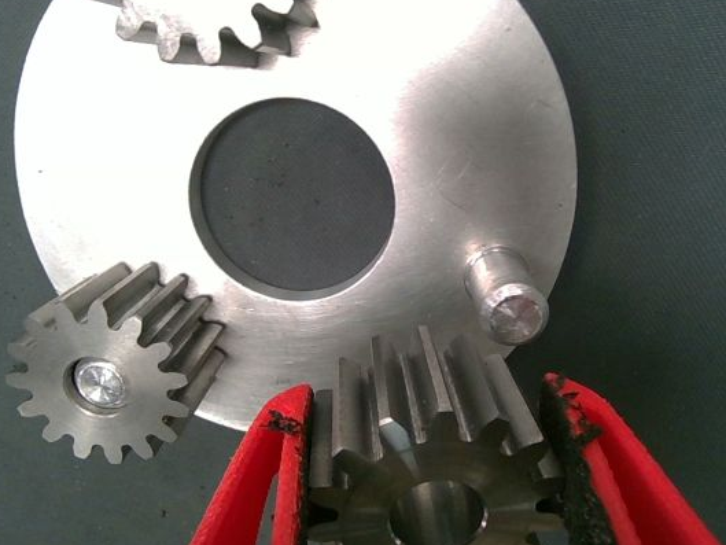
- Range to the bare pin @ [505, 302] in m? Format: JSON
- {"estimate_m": 0.108}
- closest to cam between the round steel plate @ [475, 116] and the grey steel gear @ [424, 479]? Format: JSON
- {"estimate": "grey steel gear"}
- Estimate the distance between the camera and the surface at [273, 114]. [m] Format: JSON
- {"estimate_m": 0.126}
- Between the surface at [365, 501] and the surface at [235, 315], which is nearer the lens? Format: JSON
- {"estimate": "surface at [365, 501]"}
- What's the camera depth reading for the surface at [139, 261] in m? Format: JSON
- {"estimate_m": 0.135}
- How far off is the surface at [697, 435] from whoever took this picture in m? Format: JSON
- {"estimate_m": 0.148}
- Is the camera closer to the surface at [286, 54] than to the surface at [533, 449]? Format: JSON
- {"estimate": false}
